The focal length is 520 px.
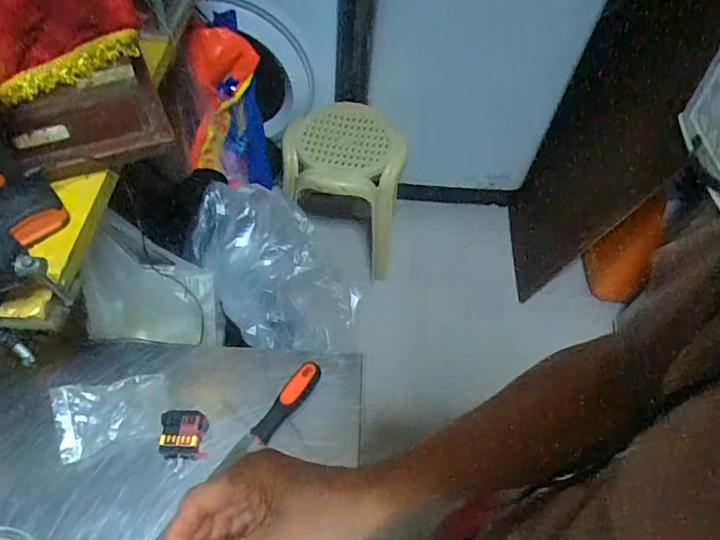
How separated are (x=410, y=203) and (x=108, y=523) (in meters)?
1.251

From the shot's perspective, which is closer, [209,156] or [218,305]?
[218,305]

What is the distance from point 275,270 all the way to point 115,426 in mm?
351

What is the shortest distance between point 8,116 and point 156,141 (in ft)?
0.413

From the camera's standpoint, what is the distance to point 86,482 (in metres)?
0.534

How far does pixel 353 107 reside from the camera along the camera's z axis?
1.279 meters

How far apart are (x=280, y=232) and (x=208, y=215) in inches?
5.39

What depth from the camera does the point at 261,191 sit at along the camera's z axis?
0.847m

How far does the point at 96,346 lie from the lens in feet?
1.969

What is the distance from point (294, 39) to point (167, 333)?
2.665 feet

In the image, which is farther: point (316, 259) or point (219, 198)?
point (316, 259)

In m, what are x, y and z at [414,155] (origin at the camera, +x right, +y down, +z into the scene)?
(0.136, -0.283, 1.280)

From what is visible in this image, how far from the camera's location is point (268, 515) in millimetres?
326

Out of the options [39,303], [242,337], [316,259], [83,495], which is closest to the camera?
[39,303]

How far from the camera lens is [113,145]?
0.518m

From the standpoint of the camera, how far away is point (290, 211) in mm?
963

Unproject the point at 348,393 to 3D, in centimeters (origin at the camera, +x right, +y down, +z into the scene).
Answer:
(-1.4, 14.8, 61.9)

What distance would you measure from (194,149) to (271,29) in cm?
36.7

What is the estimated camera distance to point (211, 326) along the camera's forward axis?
0.763 meters

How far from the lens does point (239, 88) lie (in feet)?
2.924

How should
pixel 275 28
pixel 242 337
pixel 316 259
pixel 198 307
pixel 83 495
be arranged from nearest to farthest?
1. pixel 83 495
2. pixel 198 307
3. pixel 242 337
4. pixel 316 259
5. pixel 275 28

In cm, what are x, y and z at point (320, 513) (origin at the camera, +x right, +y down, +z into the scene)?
(-2.5, 15.7, 33.3)

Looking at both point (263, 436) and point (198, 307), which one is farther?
point (198, 307)
